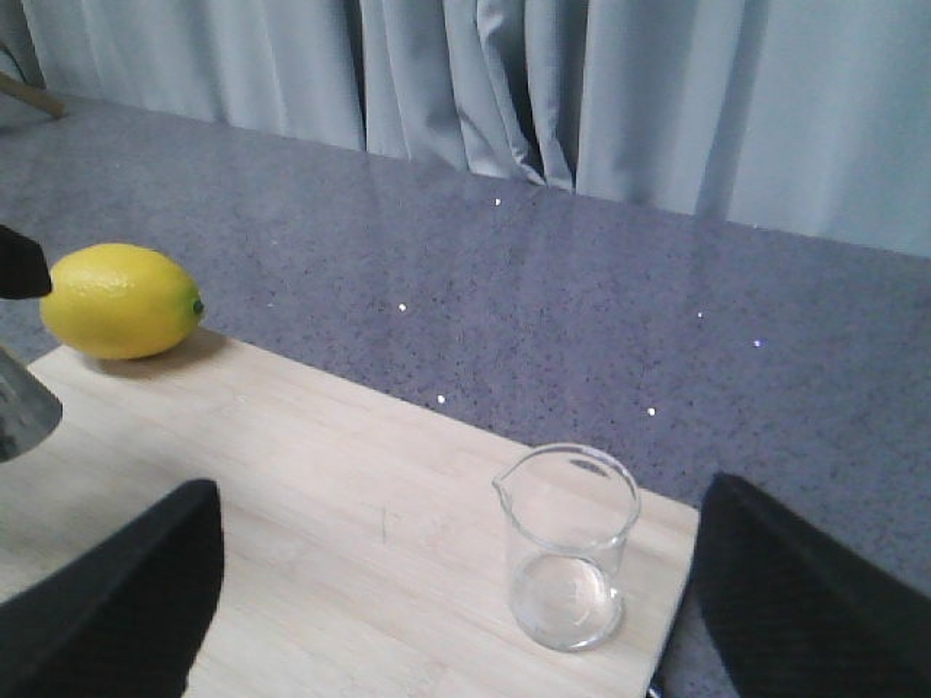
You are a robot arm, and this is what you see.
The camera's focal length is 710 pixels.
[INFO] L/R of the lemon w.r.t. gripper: Left
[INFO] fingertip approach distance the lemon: 27 centimetres
